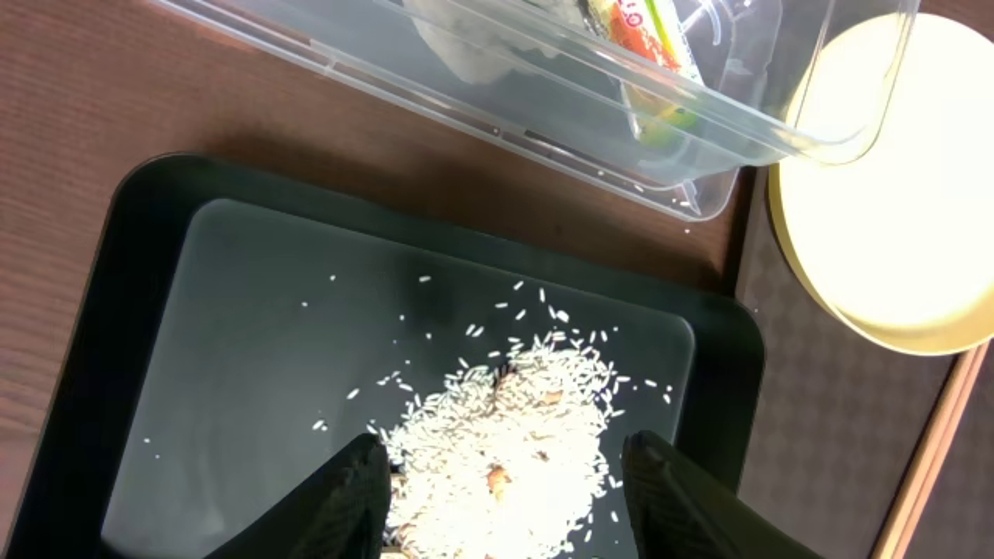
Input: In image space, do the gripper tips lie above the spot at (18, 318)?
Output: no
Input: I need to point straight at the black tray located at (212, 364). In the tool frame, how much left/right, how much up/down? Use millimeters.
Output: 124 mm left, 56 mm down
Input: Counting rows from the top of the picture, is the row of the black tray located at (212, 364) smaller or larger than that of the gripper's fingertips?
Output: smaller
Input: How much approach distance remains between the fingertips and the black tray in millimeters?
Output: 108 mm
